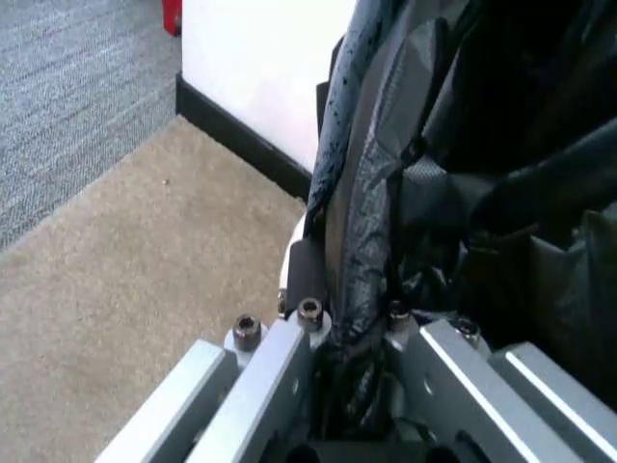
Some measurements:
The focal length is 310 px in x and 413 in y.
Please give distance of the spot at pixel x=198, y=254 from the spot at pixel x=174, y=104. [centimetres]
Approximately 27.7 cm.
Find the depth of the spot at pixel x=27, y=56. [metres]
Approximately 0.543 m.
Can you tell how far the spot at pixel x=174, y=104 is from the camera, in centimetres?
Approximately 60.1 cm.
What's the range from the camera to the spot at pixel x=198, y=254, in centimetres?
Approximately 45.0 cm.
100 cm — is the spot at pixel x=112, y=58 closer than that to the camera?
Yes.
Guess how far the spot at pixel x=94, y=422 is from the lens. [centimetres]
Approximately 31.8 cm.
